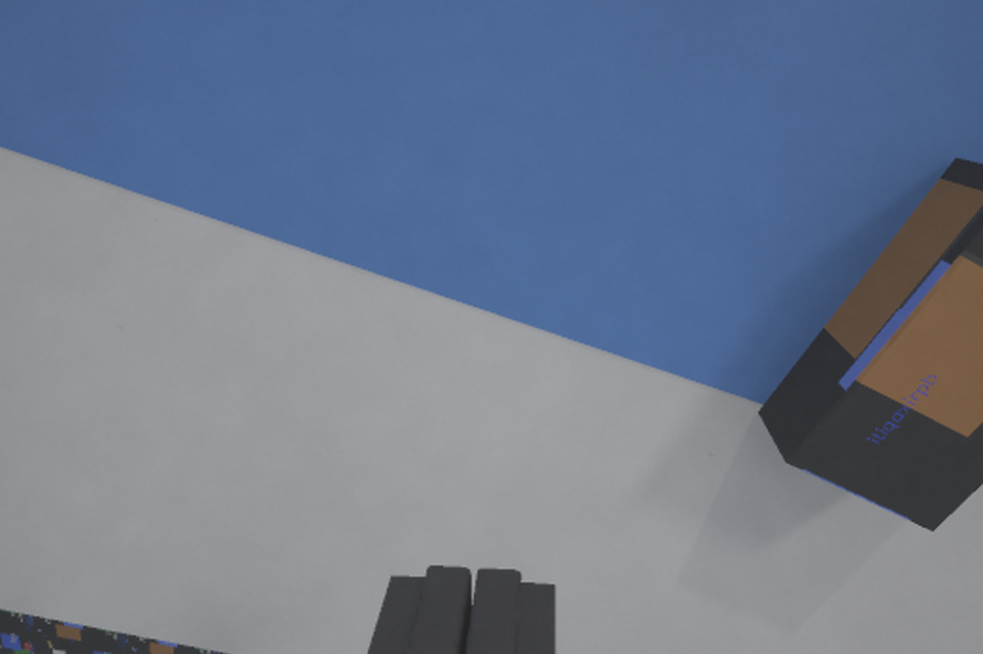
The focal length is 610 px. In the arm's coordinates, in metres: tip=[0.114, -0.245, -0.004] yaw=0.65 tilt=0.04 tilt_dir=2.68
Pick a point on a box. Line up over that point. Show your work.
Box: at (957, 343)
Spot straight below the gripper: (507, 409)
Gap right in the picture ≈ 0.096 m
Gap up in the picture ≈ 0.037 m
Picture right, in the arm's axes = (cos(yaw), sin(yaw)) = (cos(0.65), sin(0.65)) = (0.796, 0.605)
Picture up, in the arm's axes = (-sin(yaw), cos(yaw)) = (-0.605, 0.796)
Move = gap right × picture right + gap up × picture up = 0.096 × (0.796, 0.605) + 0.037 × (-0.605, 0.796) = (0.054, 0.088) m
Goal = tip + move = (0.114, -0.245) + (0.054, 0.088) = (0.168, -0.157) m
Distance to move = √(0.054² + 0.088²) = 0.103 m
Lined up before moving (within 0.02 m)? 0.103 ≥ 0.02, so no
